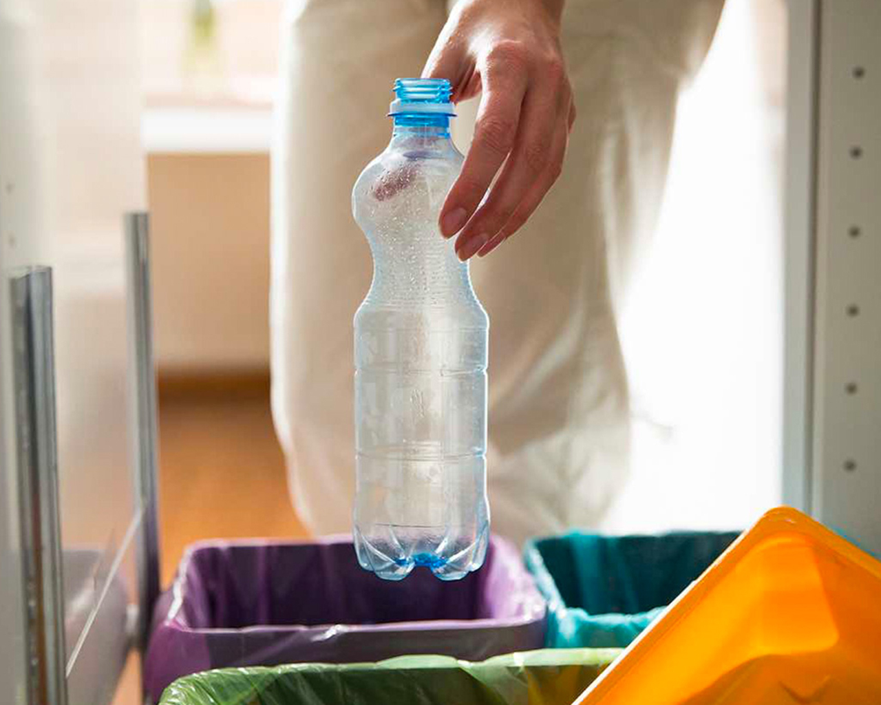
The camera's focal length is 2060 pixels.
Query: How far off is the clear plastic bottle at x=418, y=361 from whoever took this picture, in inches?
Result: It's 37.6 in away.
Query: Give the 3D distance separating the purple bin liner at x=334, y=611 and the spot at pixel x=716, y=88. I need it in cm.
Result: Straight line: 35.9 cm.
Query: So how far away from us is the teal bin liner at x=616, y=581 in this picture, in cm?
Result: Close to 111.3 cm.
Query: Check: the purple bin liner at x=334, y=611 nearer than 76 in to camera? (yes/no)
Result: Yes
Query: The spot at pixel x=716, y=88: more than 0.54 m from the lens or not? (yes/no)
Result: Yes
